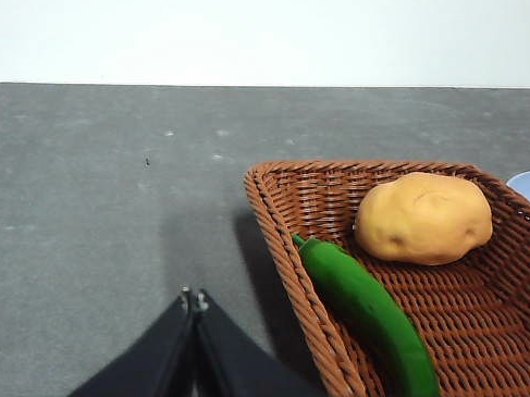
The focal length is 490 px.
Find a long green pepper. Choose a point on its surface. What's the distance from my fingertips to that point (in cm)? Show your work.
Where the fingertips would meet: at (194, 306), depth ≈ 13.3 cm
Long green pepper: at (366, 309), depth ≈ 27.6 cm
Forward = object depth - fingertip depth = 27.6 - 13.3 = 14.3 cm
Right of the fingertips ≈ 9.6 cm
Down from the fingertips ≈ 3.1 cm
Straight-line distance = √(forward² + right² + down²) = √(14.3² + 9.6² + 3.1²) = 17.5 cm
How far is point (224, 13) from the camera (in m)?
0.725
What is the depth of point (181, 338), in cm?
10.2
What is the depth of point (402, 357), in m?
0.250
